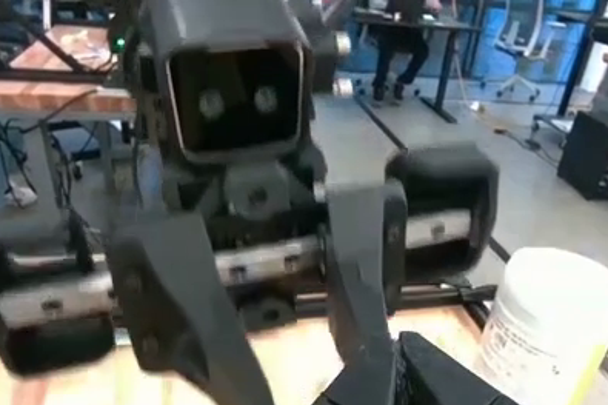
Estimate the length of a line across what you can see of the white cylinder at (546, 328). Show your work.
Real size ≈ 9.9 cm
Edge pixels: (494, 300), (603, 358)
Size in the image = √((603 - 494)² + (358 - 300)²) = 123 px
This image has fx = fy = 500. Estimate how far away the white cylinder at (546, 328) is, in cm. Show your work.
Distance = focal length × real size / size in the image = 500 × 9.9 / 123 = 40.2 cm
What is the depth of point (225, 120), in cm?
16.8
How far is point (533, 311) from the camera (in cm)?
41.0
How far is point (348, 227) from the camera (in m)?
0.163
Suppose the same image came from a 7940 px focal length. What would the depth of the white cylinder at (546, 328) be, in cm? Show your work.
Distance = focal length × real size / size in the image = 7940 × 9.9 / 123 = 639.1 cm
